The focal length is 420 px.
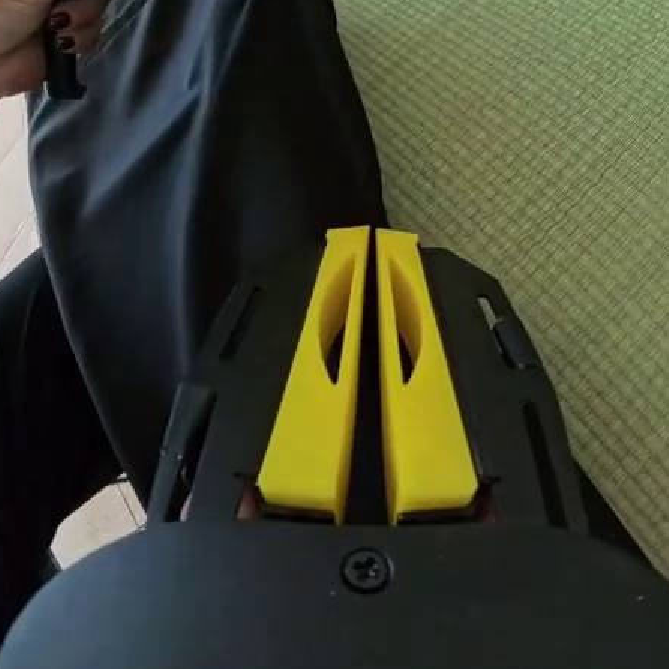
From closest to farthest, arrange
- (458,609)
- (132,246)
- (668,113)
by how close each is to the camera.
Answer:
(458,609) → (668,113) → (132,246)

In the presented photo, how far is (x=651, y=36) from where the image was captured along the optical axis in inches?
7.17

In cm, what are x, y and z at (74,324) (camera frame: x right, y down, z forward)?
(-20.9, 0.0, 30.7)

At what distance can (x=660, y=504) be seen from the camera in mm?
182

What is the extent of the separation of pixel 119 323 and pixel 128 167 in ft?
0.427

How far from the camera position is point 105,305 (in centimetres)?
30.5

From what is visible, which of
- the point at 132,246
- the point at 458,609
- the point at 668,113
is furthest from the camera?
the point at 132,246

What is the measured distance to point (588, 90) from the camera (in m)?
0.203

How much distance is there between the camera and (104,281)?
0.309 m

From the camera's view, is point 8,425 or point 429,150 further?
point 8,425

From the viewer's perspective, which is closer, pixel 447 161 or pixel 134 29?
pixel 447 161

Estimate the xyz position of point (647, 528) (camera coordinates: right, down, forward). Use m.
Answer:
(0.166, 0.117, 0.184)

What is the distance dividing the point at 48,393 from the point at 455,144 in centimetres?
41.9

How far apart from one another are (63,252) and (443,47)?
1.154 feet

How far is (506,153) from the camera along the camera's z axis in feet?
0.738

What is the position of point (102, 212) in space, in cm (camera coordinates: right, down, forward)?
(-19.9, -9.5, 31.9)

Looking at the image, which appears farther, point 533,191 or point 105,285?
point 105,285

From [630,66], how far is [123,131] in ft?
1.345

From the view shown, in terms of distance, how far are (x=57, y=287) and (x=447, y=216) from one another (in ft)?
1.036

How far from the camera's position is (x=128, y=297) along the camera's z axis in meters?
0.299

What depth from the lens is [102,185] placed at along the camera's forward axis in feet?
1.063

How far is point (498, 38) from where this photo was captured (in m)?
0.227

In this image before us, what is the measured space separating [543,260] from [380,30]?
0.213 meters
